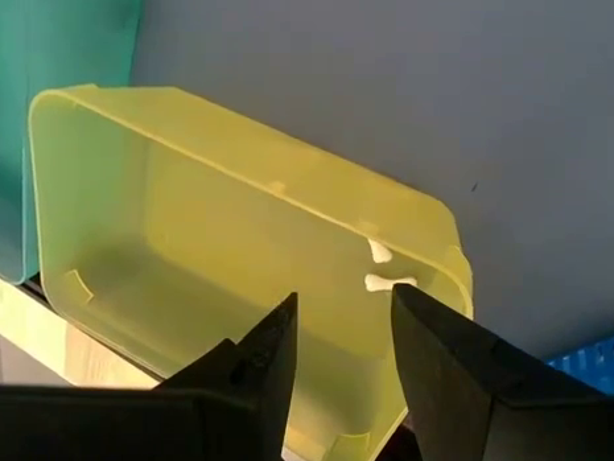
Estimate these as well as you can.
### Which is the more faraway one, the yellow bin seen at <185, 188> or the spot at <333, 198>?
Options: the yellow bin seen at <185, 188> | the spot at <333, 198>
the yellow bin seen at <185, 188>

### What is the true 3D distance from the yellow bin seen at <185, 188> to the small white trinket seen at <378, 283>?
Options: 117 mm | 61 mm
117 mm

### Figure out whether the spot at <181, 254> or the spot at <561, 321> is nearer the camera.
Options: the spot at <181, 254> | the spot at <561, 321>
the spot at <561, 321>

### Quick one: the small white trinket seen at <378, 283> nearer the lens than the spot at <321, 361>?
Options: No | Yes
Yes

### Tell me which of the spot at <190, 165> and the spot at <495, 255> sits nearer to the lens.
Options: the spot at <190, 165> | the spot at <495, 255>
the spot at <495, 255>

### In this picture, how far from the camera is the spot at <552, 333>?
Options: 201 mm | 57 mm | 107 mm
201 mm

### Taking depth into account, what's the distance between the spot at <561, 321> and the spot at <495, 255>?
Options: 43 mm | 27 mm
43 mm

